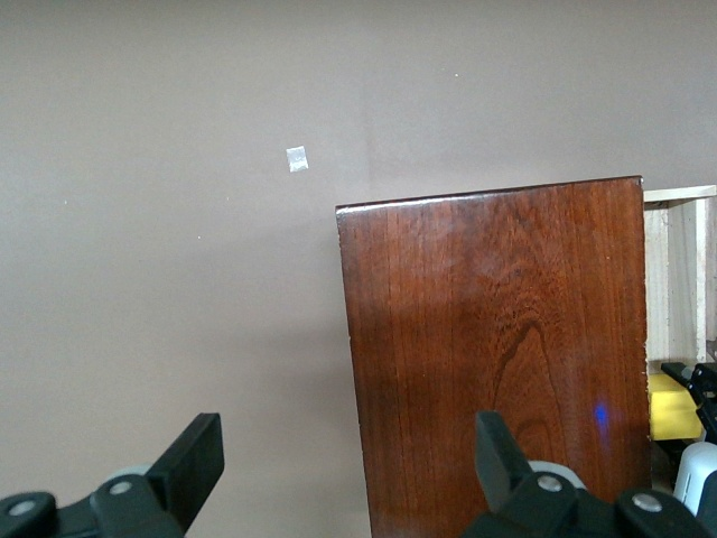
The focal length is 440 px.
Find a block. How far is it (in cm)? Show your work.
Position in the image: (672, 406)
Opposite edges: (676, 382), (676, 438)
Size in pixels = 438 - 382 = 56 px
Actual size: about 5.5 cm
Depth = focal length * actual size / size in pixels = 440 * 5.5 / 56 = 43.2 cm
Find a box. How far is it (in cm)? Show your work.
Position in the image: (493, 360)
Opposite edges: (355, 376), (644, 346)
Size in pixels = sqrt((644 - 355)^2 + (376 - 346)^2) = 291 px
Actual size: about 25.2 cm
Depth = focal length * actual size / size in pixels = 440 * 25.2 / 291 = 38.1 cm
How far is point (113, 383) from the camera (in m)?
0.606
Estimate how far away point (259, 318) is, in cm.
59.1
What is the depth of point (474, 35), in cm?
54.7
